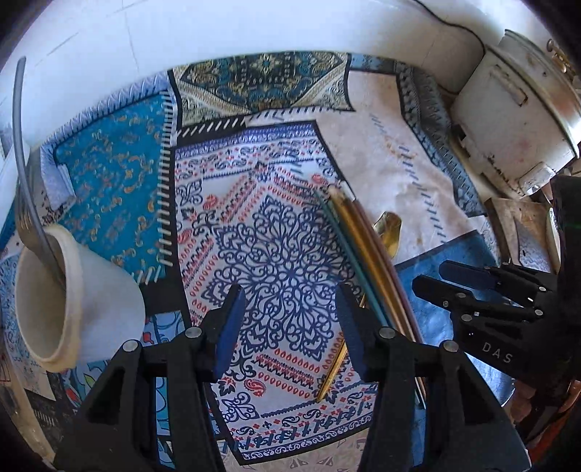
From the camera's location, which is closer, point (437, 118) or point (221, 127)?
point (221, 127)

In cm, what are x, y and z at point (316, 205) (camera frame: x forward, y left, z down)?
(20.5, -2.3, -2.7)

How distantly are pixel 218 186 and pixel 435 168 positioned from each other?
10.56 inches

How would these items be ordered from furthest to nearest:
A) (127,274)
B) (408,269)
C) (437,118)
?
(437,118) → (408,269) → (127,274)

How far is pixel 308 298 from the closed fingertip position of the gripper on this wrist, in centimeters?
5.0

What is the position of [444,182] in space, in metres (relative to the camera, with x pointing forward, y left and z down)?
(0.240, -0.204, -0.068)

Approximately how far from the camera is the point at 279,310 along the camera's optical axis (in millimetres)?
169

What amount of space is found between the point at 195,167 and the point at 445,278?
0.878 ft

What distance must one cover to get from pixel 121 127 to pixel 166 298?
0.25 meters

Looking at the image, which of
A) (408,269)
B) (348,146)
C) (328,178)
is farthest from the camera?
(348,146)

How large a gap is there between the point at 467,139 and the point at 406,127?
0.12 meters

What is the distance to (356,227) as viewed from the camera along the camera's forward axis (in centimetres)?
18.8

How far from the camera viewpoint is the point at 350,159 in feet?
0.77

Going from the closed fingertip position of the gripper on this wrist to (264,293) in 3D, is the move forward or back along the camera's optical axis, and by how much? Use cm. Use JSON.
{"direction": "forward", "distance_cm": 4.1}

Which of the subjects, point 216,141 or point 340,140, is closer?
point 216,141

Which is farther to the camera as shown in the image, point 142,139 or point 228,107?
point 228,107

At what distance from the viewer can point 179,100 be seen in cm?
23.1

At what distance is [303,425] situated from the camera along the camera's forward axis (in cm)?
13.2

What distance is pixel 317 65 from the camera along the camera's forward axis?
23.8 centimetres

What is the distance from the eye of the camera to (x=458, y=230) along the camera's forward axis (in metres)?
0.22

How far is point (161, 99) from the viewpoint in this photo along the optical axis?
21.9 centimetres

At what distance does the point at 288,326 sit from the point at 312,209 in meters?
0.10

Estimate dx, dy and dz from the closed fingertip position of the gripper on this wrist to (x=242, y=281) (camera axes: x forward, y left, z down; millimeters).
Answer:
(43, 39, 3)

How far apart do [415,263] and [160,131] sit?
1.082 ft

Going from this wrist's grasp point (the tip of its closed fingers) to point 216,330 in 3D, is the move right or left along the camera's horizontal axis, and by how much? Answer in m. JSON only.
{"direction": "left", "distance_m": 0.029}

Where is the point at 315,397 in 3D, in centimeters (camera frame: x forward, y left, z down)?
(14.4, -1.9, 13.1)

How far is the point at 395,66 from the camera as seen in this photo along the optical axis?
0.835 ft
